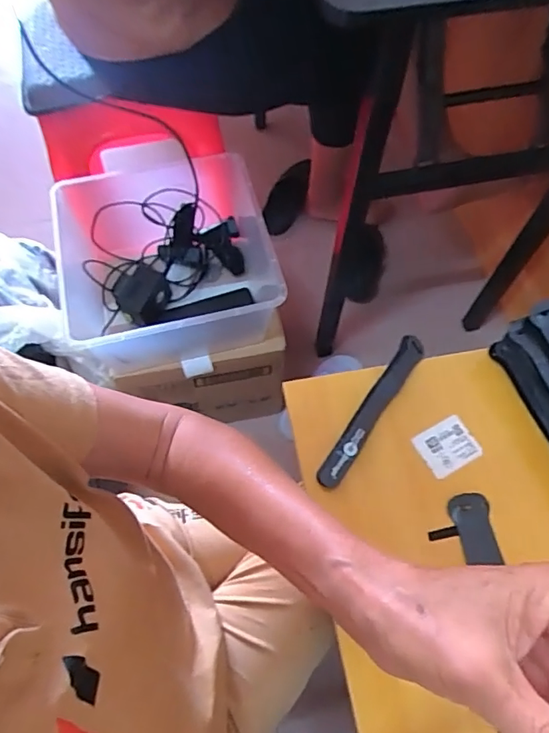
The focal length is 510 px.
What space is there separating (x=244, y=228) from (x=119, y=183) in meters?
0.215

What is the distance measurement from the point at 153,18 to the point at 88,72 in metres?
0.204

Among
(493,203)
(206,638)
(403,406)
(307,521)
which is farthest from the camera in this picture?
(493,203)

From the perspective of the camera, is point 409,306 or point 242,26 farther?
point 409,306

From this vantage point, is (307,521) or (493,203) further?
(493,203)

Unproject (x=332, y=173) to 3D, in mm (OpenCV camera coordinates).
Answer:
(162, -539, 1423)

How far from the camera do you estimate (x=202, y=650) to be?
0.430 m

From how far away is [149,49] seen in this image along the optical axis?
2.330 feet

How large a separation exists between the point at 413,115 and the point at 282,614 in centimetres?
75.1

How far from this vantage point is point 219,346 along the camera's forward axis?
79.8cm

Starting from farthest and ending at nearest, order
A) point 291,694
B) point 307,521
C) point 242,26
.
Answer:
point 242,26
point 291,694
point 307,521

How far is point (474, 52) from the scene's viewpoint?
0.600m

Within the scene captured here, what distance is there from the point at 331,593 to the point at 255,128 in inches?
53.77

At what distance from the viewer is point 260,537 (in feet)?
0.949

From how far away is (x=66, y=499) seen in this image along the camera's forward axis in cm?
29.9

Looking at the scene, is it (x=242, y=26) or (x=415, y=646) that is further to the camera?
(x=242, y=26)

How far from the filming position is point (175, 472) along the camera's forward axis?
34.9 cm

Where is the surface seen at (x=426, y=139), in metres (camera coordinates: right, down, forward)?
(0.257, -0.384, 0.862)

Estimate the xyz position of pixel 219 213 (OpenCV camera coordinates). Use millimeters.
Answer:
(-95, -262, 876)

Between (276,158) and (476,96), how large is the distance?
0.813 meters

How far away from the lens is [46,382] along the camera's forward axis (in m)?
0.304

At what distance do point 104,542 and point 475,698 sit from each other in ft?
0.764

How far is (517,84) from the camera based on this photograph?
25.76 inches
